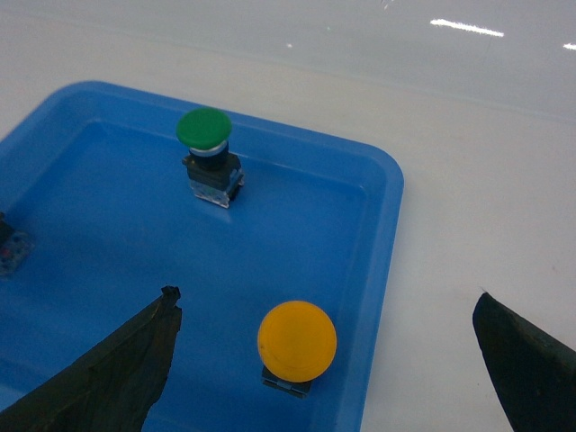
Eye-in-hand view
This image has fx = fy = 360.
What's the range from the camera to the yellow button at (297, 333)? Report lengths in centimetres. Roughly 17.6 centimetres
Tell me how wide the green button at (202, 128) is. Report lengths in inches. Roughly 1.4 inches
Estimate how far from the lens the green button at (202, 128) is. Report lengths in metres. Roughly 0.247 metres
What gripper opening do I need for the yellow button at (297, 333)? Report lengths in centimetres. Roughly 3.8 centimetres
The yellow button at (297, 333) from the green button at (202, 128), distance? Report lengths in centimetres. Roughly 15.2 centimetres
